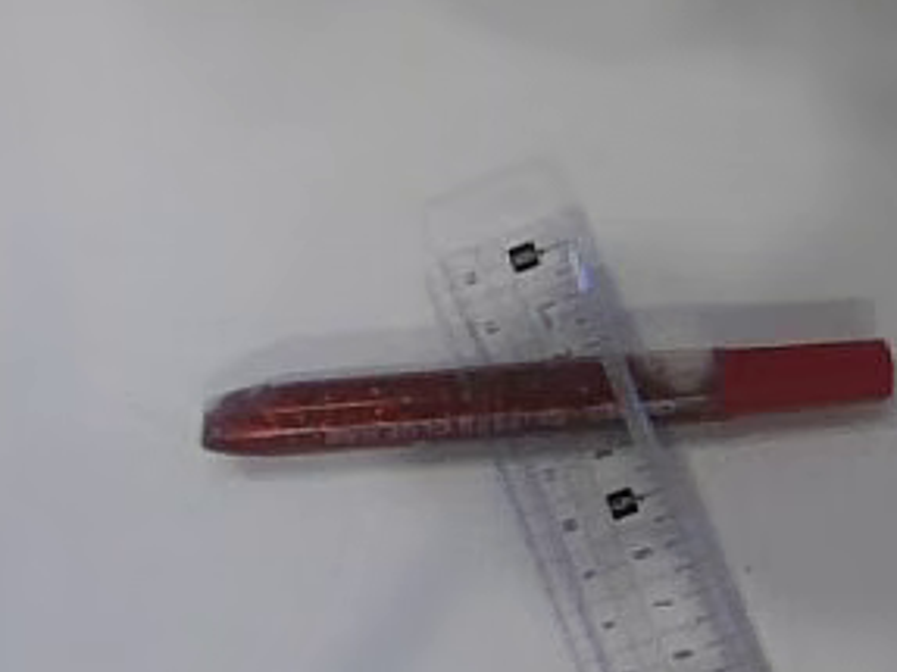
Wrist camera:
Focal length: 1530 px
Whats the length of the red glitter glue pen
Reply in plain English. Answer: Around 13.0 cm, longest side.
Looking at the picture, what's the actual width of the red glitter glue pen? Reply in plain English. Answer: Around 1.4 cm, I'd say.
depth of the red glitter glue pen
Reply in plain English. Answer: The depth is 28.8 cm.
